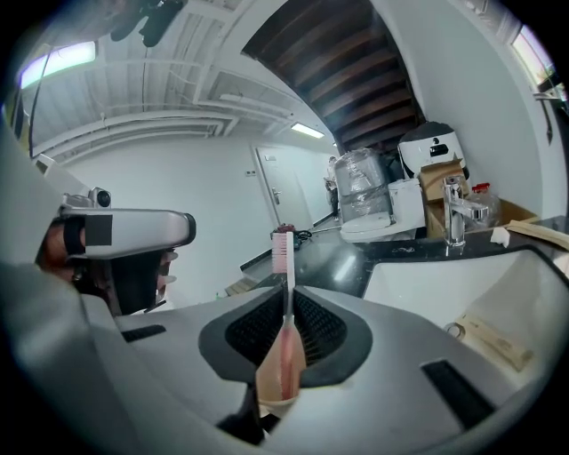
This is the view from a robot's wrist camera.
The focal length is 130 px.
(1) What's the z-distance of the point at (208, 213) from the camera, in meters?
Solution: ~1.78 meters
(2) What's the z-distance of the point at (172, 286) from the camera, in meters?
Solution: ~1.35 meters
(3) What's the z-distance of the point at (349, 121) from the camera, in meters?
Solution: ~1.49 meters
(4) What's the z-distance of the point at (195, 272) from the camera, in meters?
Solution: ~1.58 meters
